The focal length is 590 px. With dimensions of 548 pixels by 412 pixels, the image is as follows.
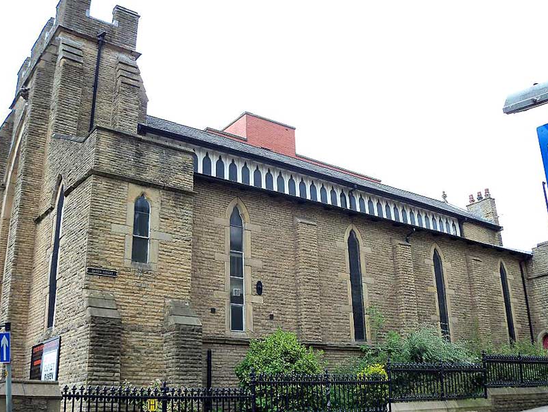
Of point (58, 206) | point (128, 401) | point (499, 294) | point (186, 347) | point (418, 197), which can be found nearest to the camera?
point (128, 401)

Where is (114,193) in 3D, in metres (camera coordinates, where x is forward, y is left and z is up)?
(16.68, 4.48, 0.35)

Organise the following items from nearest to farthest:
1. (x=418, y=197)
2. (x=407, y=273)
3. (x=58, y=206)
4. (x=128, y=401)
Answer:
(x=128, y=401) < (x=58, y=206) < (x=407, y=273) < (x=418, y=197)

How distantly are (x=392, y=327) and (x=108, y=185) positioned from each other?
12931 millimetres

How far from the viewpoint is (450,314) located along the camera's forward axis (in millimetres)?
26407

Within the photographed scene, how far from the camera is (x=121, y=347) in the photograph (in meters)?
15.2

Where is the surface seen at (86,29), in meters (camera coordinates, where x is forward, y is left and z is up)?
(22.07, 6.97, 6.56)

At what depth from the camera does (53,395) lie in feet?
35.8

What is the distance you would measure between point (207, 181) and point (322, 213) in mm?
5425

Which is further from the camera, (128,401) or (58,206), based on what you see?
(58,206)

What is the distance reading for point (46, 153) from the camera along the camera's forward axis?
21015 millimetres

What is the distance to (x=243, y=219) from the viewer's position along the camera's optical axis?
20.7 metres

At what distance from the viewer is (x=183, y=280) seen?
1713 centimetres

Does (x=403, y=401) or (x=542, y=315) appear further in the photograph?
(x=542, y=315)

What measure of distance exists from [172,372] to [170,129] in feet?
37.8

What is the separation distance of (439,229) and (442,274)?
21.6ft

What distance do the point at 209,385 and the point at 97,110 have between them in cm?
1051

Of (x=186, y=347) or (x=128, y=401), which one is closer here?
(x=128, y=401)

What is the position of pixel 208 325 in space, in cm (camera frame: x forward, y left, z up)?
(1834, 202, -369)

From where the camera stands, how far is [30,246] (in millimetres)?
20060

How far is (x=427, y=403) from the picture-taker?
1638 centimetres

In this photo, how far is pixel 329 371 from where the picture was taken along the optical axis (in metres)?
20.8

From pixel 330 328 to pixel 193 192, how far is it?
744 cm
